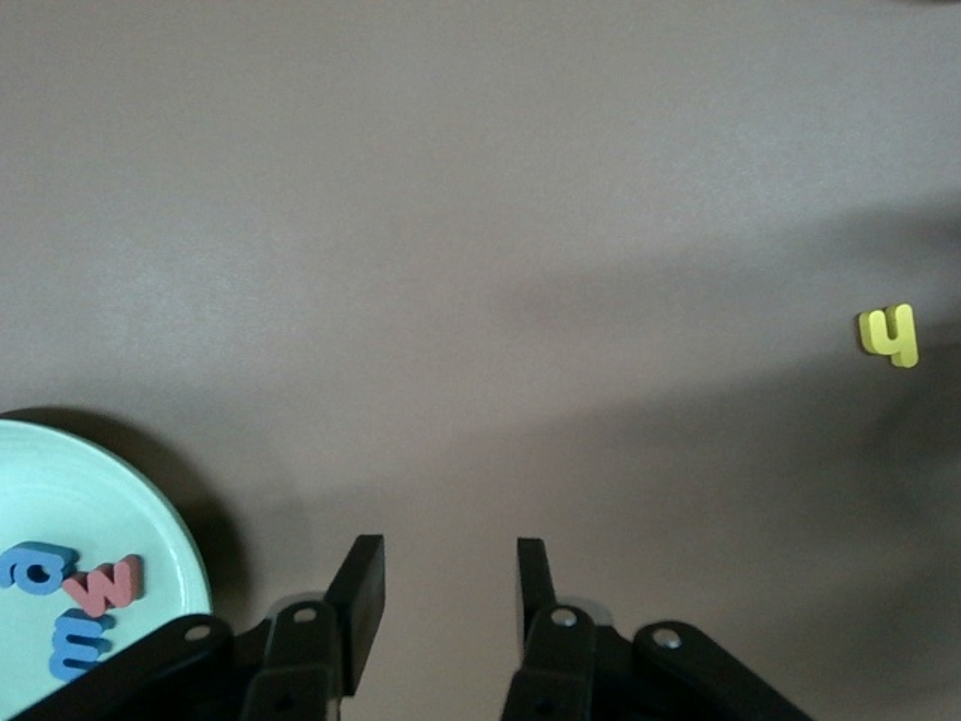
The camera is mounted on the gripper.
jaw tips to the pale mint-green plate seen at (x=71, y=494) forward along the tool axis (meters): 0.132
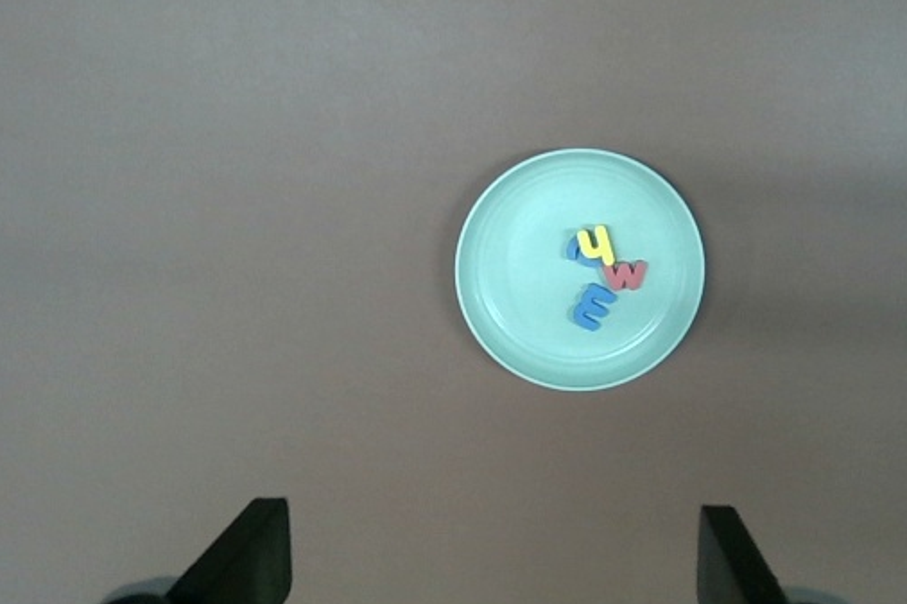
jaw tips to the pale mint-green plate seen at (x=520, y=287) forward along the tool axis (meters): 0.422
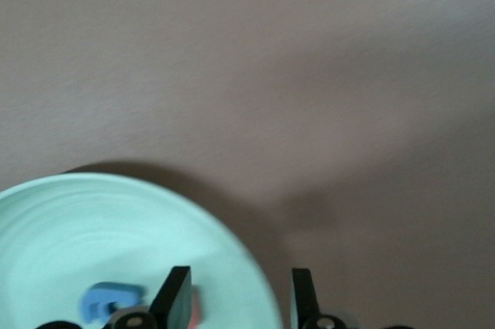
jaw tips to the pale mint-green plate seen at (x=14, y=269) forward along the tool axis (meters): 0.069
